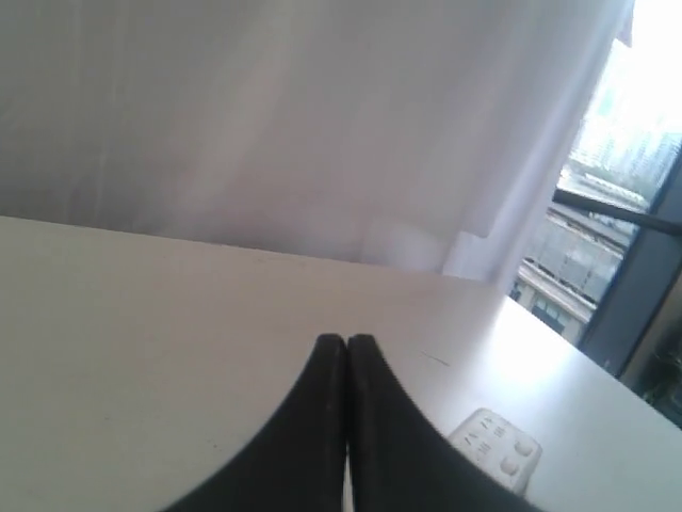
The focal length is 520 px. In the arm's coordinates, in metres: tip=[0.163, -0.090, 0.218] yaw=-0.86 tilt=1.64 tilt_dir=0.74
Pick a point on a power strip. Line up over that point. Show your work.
Power strip: at (496, 449)
Where the gripper would land: below the picture
Offset right in the picture ≈ 0.200 m
Offset up in the picture ≈ 0.268 m
Picture right, in the arm's axes = (cos(yaw), sin(yaw)) = (cos(-0.86), sin(-0.86)) = (0.652, -0.758)
Picture up, in the arm's axes = (-sin(yaw), cos(yaw)) = (0.758, 0.652)
Move = offset right × picture right + offset up × picture up = 0.200 × (0.652, -0.758) + 0.268 × (0.758, 0.652) = (0.334, 0.023) m
Goal = tip + move = (0.163, -0.090) + (0.334, 0.023) = (0.497, -0.067) m
Distance to move = √(0.334² + 0.023²) = 0.335 m
Already lined up (within 0.02 m)? 0.335 ≥ 0.02, so no
